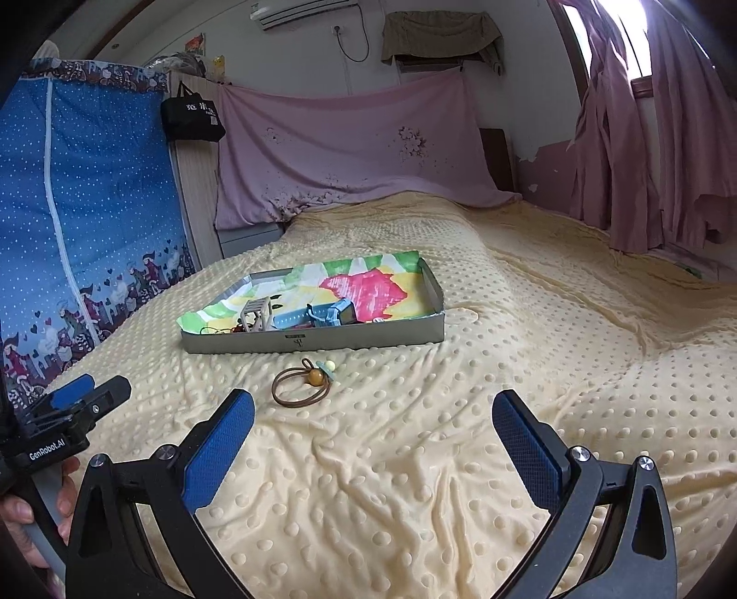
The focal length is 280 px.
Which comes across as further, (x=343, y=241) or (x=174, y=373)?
(x=343, y=241)

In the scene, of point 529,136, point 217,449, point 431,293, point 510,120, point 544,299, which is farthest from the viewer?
point 510,120

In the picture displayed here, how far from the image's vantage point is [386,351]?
0.972 ft

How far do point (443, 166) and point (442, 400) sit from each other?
172.1 centimetres

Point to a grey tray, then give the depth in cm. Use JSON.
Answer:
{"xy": [323, 342], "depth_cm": 30.8}

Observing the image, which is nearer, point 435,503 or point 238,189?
point 435,503

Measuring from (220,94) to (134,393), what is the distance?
2.150 metres

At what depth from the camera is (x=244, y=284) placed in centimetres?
52.4

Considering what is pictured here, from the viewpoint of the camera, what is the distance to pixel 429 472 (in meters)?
0.166

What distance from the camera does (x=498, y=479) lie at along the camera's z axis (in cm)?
15.8

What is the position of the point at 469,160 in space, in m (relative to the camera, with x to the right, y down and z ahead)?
(0.629, -0.957, 1.545)

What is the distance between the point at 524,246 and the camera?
2.540 feet

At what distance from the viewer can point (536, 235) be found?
0.872 metres

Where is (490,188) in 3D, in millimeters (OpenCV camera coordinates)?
(724, -735, 1483)

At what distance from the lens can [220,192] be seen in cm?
150.0

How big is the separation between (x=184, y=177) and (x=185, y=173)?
0.028 m

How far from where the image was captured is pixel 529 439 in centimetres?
7.1

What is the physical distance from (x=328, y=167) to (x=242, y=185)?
538mm

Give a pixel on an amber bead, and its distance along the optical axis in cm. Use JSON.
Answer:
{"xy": [316, 377], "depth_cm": 26.6}
